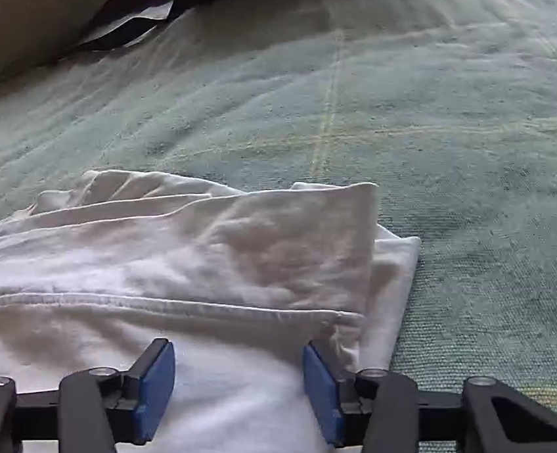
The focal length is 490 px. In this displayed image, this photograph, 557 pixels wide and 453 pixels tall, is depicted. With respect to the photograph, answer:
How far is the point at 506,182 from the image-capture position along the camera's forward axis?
203 mm

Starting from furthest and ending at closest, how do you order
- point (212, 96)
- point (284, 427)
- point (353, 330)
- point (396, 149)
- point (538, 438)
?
point (212, 96) > point (396, 149) > point (353, 330) > point (284, 427) > point (538, 438)

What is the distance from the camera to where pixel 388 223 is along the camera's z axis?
201mm

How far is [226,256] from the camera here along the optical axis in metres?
0.183

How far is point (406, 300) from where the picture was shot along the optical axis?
0.170 meters

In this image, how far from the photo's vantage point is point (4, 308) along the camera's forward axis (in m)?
0.199

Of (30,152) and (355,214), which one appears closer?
(355,214)

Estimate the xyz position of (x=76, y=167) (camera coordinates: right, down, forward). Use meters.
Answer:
(-0.137, -0.041, 0.313)

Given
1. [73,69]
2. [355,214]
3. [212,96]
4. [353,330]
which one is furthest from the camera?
[73,69]

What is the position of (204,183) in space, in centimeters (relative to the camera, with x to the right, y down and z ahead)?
(-3.5, -2.1, 23.3)

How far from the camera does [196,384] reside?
0.506 feet

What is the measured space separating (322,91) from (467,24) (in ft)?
0.481

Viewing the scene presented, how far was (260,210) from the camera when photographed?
0.194 m

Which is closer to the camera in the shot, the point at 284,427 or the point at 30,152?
the point at 284,427

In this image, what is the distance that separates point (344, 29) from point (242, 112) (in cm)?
13.6

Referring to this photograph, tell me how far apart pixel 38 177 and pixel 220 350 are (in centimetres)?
23.8

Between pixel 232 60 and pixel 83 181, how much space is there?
175mm

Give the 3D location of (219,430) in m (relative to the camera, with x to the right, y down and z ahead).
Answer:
(-0.017, 0.062, 0.140)

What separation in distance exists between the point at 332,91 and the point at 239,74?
89mm

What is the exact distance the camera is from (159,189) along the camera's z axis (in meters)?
0.238

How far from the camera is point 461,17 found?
35.5 cm

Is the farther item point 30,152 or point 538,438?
point 30,152
